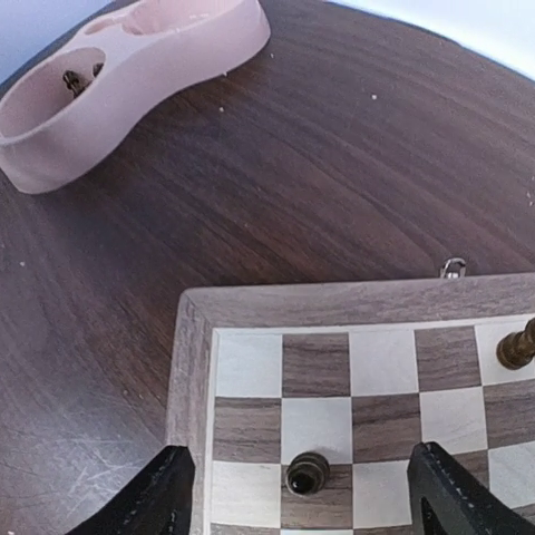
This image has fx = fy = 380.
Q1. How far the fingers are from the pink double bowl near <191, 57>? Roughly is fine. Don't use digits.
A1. thirty-two centimetres

